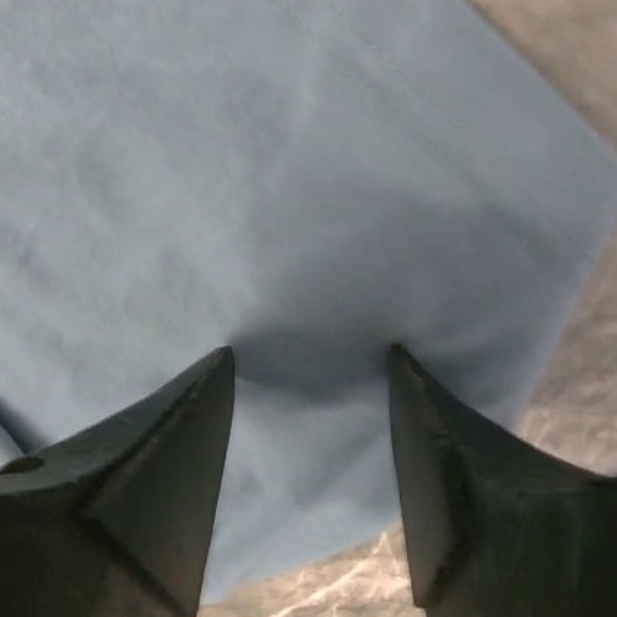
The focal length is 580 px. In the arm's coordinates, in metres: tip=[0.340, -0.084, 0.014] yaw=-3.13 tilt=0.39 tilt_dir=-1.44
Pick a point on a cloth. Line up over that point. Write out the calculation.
Cloth: pixel (137, 156)
Spot straight below the gripper: (310, 354)
Gap right in the image ≈ -0.038 m
Gap up in the image ≈ 0.052 m
Image right, in the arm's axes = (cos(yaw), sin(yaw)) = (cos(-3.13), sin(-3.13)) = (-1.000, -0.012)
Image up, in the arm's axes = (-sin(yaw), cos(yaw)) = (0.012, -1.000)
Move = gap right × image right + gap up × image up = -0.038 × (-1.000, -0.012) + 0.052 × (0.012, -1.000) = (0.039, -0.052) m
New position = tip + move = (0.340, -0.084) + (0.039, -0.052) = (0.379, -0.136) m
Distance to move = √(0.039² + (-0.052)²) = 0.065 m
Lined up before the move (within 0.02 m)? 0.065 ≥ 0.02, so no
